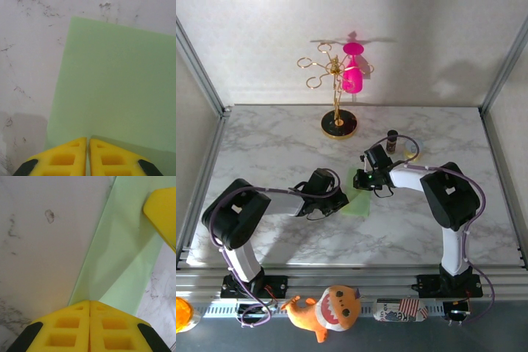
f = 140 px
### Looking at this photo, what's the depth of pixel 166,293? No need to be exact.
approximately 0.21 meters

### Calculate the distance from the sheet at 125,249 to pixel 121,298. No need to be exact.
approximately 0.04 meters

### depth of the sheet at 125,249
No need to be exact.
approximately 0.10 meters

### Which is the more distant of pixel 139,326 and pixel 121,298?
pixel 121,298

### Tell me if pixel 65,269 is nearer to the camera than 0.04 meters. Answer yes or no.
no

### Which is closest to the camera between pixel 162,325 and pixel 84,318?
pixel 84,318

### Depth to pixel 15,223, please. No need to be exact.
approximately 0.05 meters

